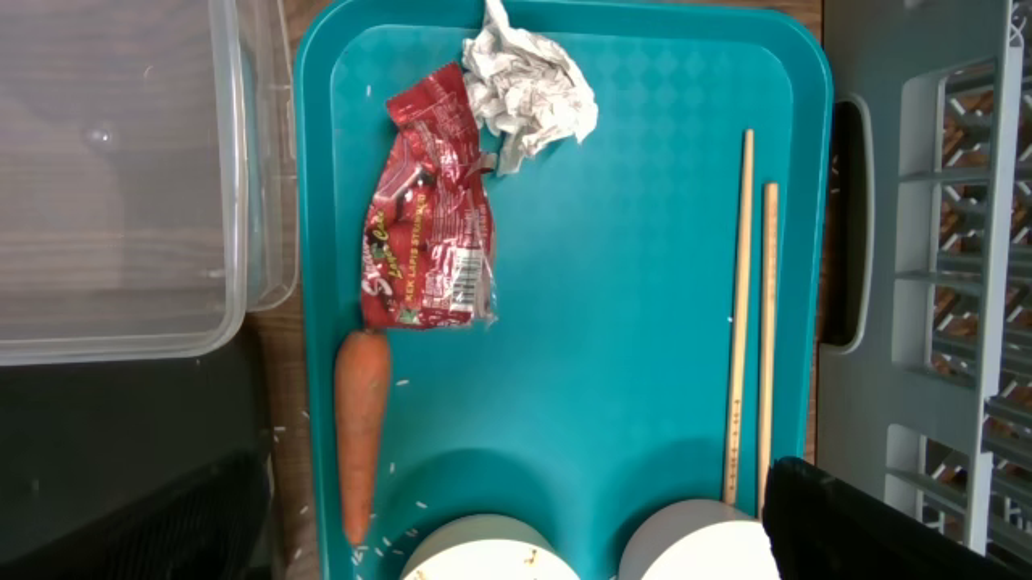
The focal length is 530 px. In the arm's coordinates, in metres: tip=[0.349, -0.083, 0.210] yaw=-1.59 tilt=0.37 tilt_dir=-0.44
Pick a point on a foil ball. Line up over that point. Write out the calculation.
Foil ball: at (529, 84)
Going straight down, the gripper lands at: (460, 311)
Offset right in the picture ≈ 0.031 m
Offset up in the picture ≈ 0.113 m
Picture right, in the arm's axes = (cos(yaw), sin(yaw)) = (cos(-1.59), sin(-1.59)) = (-0.019, -1.000)
Picture up, in the arm's axes = (-sin(yaw), cos(yaw)) = (1.000, -0.019)
Move = offset right × picture right + offset up × picture up = 0.031 × (-0.019, -1.000) + 0.113 × (1.000, -0.019) = (0.112, -0.033) m
Target = tip + move = (0.349, -0.083) + (0.112, -0.033) = (0.461, -0.116) m
Distance to move = √(0.112² + (-0.033)²) = 0.117 m
Lined up before the move (within 0.02 m)? 0.117 ≥ 0.02, so no
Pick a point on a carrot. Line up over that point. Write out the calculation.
Carrot: at (363, 427)
Going straight down, the gripper lands at: (460, 311)
Offset right in the picture ≈ -0.054 m
Offset up in the picture ≈ -0.065 m
Picture right, in the arm's axes = (cos(yaw), sin(yaw)) = (cos(-1.59), sin(-1.59)) = (-0.019, -1.000)
Picture up, in the arm's axes = (-sin(yaw), cos(yaw)) = (1.000, -0.019)
Move = offset right × picture right + offset up × picture up = -0.054 × (-0.019, -1.000) + (-0.065) × (1.000, -0.019) = (-0.064, 0.055) m
Target = tip + move = (0.349, -0.083) + (-0.064, 0.055) = (0.285, -0.028) m
Distance to move = √((-0.064)² + 0.055²) = 0.084 m
Lined up before the move (within 0.02 m)? 0.084 ≥ 0.02, so no
